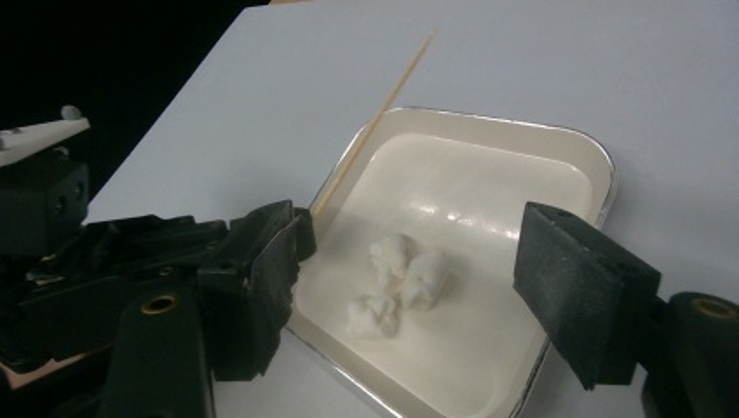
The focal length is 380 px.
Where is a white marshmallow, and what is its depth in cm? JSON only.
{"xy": [427, 274], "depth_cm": 17.5}
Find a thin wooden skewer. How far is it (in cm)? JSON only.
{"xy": [352, 152], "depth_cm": 24.9}
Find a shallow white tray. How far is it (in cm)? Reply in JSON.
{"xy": [438, 182], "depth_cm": 22.3}
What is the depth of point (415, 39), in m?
0.304
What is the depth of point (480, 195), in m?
0.206
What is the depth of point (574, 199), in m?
0.180
